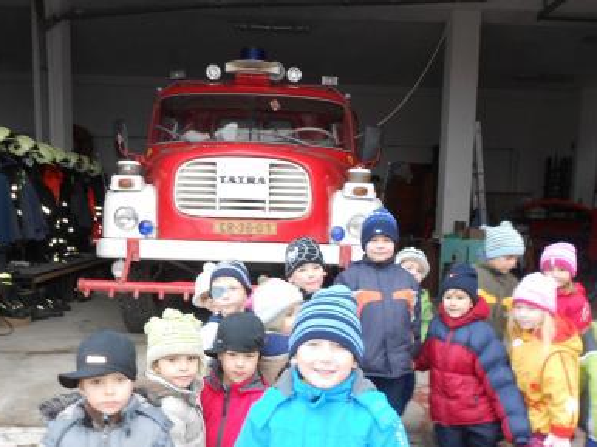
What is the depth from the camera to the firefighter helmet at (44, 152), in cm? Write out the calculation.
Edge pixels: (43, 142), (43, 165)
Real span parallel to the image plane ≈ 28.6 cm
Span in pixels = 165 - 142 = 23 px
Focal length ≈ 660 px
Depth = focal length × real span / span in pixels = 660 × 28.6 / 23 = 820.7 cm
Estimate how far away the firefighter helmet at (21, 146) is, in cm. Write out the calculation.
Edge pixels: (7, 146), (35, 146)
Real span parallel to the image plane ≈ 32.8 cm
Span in pixels = 35 - 7 = 28 px
Depth = focal length × real span / span in pixels = 660 × 32.8 / 28 = 773.1 cm
